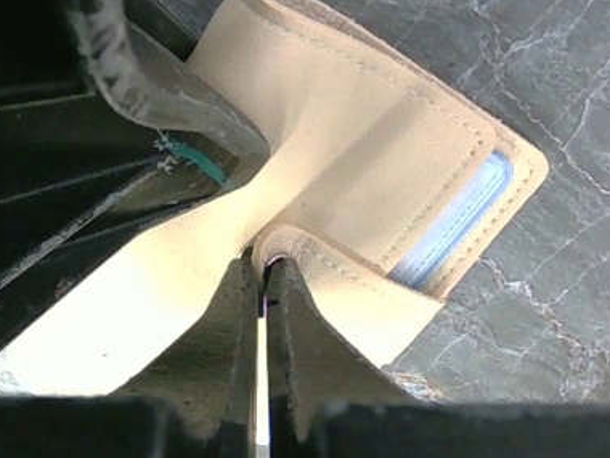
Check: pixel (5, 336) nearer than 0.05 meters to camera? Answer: no
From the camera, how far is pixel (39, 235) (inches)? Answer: 3.8 inches
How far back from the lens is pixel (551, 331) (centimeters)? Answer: 19.2 centimeters
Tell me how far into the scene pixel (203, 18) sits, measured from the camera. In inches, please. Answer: 5.5 inches
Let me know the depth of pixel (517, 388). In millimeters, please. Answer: 201 millimeters
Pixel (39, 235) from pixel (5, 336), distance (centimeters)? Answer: 2.2 centimeters
